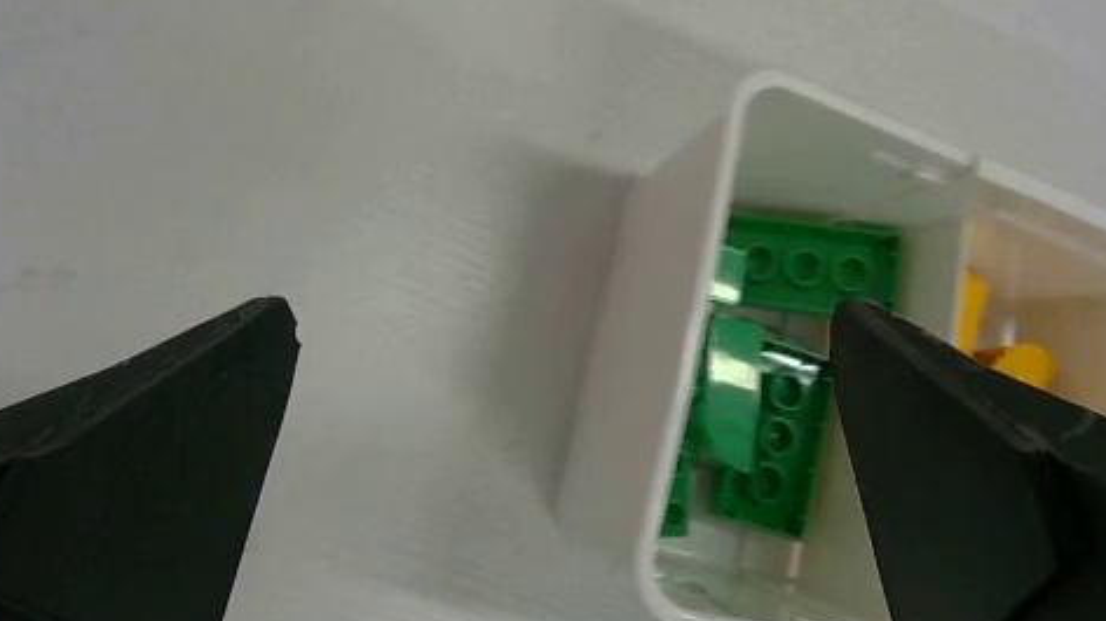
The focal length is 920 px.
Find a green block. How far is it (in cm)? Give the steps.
Pixel: (807, 268)
Opposite edges: (808, 311), (816, 223)
Span in pixels = √((816 - 808)² + (311 - 223)²) = 88 px
Actual span ≈ 3.1 cm
Distance = focal length · actual span / span in pixels = 920 · 3.1 / 88 = 32.4 cm
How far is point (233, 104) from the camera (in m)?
0.277
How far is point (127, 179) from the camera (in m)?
0.262
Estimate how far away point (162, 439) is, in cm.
10.2
